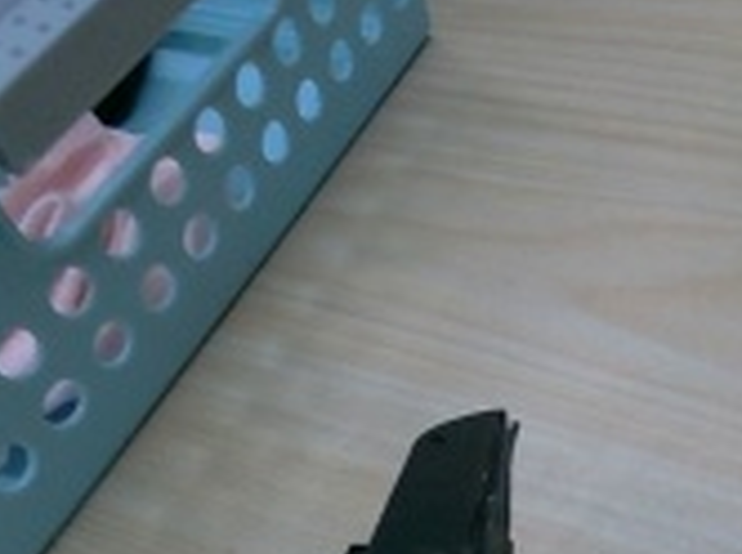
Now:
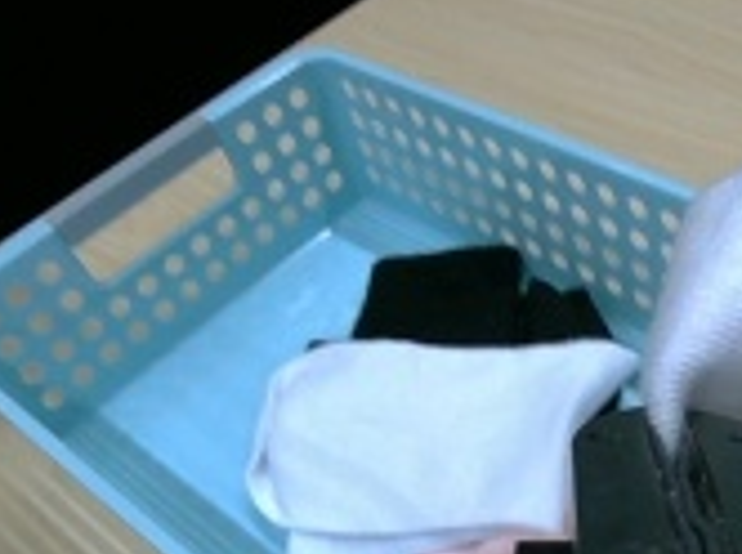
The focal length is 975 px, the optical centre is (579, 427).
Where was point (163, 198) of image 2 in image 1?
out of view
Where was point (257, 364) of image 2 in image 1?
out of view
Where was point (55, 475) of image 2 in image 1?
out of view
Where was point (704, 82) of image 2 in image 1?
out of view
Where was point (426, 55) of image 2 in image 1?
out of view
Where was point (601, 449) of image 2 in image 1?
on the gripper
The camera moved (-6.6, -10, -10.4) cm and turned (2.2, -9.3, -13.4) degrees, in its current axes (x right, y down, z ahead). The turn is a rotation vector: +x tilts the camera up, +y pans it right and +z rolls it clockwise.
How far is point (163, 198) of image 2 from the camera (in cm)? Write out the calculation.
Match in image 1: out of view, so can't triangulate
Depth ≈ 52.7 cm
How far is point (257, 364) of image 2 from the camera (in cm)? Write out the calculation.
Match in image 1: out of view, so can't triangulate
Depth ≈ 43.5 cm
